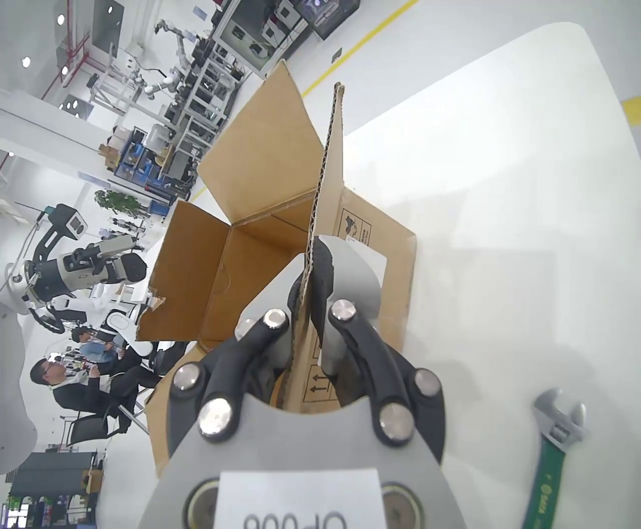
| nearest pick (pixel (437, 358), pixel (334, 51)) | Pixel (437, 358) |
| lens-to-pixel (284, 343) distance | 84 mm |
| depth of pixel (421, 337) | 296 mm |
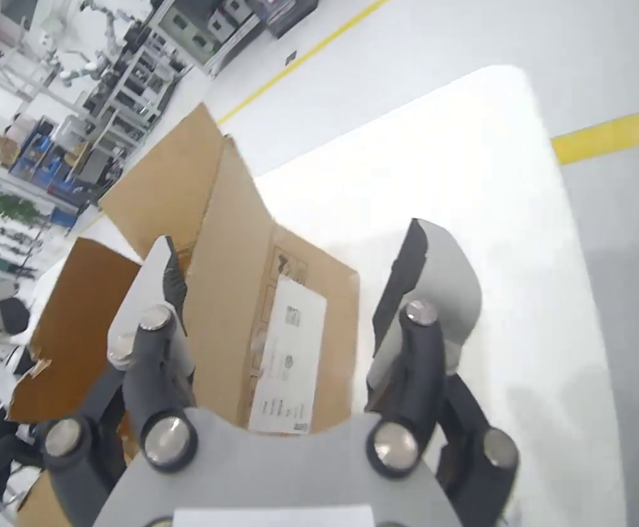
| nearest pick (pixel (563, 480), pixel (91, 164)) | Pixel (563, 480) |
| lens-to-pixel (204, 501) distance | 52 mm |
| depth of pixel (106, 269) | 434 mm |
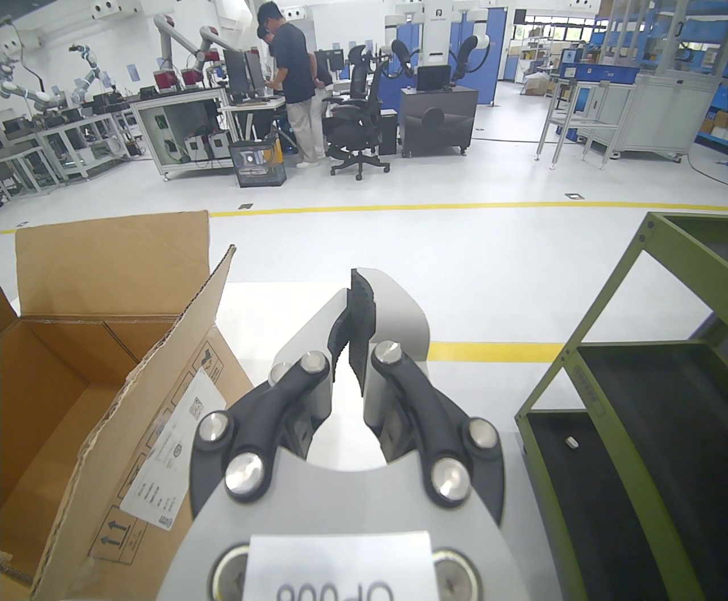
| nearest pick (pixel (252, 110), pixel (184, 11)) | Pixel (252, 110) |
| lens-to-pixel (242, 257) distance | 1840 mm |
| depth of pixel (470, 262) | 1602 mm |
